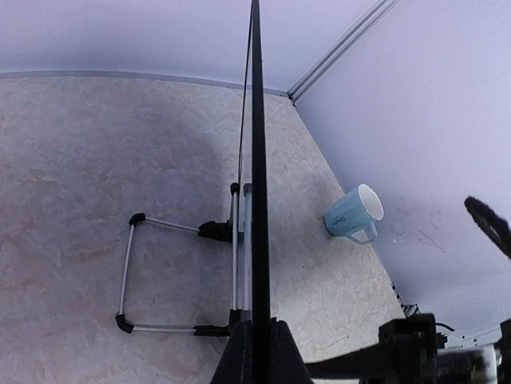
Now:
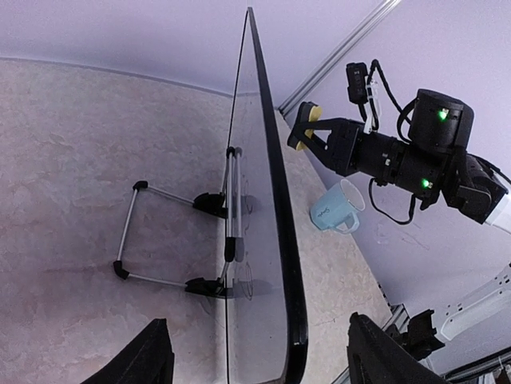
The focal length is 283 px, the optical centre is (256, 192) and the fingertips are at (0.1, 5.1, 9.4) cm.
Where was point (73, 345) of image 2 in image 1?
out of view
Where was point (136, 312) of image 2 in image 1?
[146, 365]
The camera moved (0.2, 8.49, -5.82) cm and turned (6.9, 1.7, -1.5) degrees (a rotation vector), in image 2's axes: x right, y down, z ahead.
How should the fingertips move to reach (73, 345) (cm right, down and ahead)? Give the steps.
Match in image 1: out of view, so can't triangulate
Estimated depth ≈ 22.8 cm
Right of the camera ≈ -19.6 cm
Down from the camera ≈ 16.4 cm
From the fingertips = (right, down, depth) - fingertips = (-19.6, 16.4, 22.8) - (0.1, 5.1, 9.4) = (-19.7, 11.3, 13.4) cm
Would the fingertips close on that exact spot? no
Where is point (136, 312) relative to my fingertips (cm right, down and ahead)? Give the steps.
Match in image 1: (146, 365)
Lens distortion: too large to triangulate
Estimated depth ≈ 29.9 cm
Right of the camera ≈ -14.4 cm
Down from the camera ≈ 14.4 cm
From the fingertips = (right, down, depth) - fingertips = (-14.4, 14.4, 29.9) - (0.1, 5.1, 9.4) = (-14.5, 9.3, 20.5) cm
Would the fingertips close on that exact spot? no
